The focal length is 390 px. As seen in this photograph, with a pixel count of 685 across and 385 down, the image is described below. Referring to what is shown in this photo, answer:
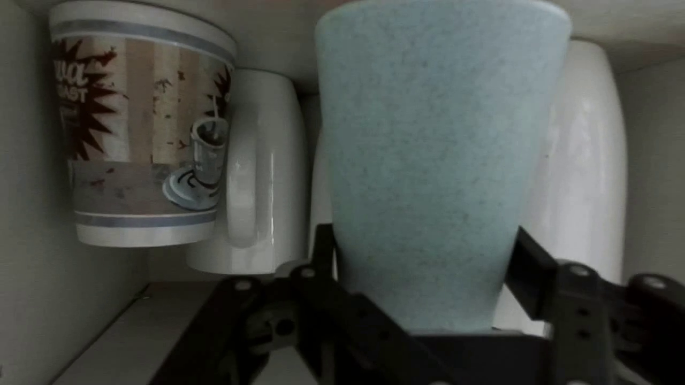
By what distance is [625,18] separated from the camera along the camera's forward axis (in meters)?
0.17

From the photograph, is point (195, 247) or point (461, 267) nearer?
point (461, 267)

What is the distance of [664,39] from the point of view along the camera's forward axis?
19.2 cm

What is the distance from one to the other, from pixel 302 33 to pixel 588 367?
192mm

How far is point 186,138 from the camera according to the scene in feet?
0.65

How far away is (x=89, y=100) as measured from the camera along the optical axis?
7.10 inches

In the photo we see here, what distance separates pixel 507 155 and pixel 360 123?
4.5 centimetres

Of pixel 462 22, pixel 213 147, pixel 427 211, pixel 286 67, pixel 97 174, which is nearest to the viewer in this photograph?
pixel 462 22

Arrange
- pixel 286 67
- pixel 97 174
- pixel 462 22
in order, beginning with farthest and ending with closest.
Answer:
pixel 286 67
pixel 97 174
pixel 462 22

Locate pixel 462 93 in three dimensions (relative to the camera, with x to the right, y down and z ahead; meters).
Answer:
(0.032, -0.027, 0.106)

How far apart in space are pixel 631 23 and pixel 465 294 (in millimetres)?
146

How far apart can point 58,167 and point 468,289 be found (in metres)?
0.22

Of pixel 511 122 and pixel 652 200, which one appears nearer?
pixel 511 122

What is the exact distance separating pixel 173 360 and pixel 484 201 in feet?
0.31

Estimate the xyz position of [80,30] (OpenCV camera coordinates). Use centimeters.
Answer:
(-11.8, -7.3, 17.6)

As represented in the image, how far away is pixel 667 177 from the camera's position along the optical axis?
0.682 feet

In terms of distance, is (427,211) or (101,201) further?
(101,201)

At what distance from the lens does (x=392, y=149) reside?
0.12 metres

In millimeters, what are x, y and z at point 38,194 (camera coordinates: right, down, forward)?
(-157, 0, 202)

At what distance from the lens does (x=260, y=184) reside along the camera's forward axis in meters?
0.27

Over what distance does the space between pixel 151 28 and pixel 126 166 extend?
0.212 feet

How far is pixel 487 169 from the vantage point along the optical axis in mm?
116

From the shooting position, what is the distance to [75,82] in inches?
7.12
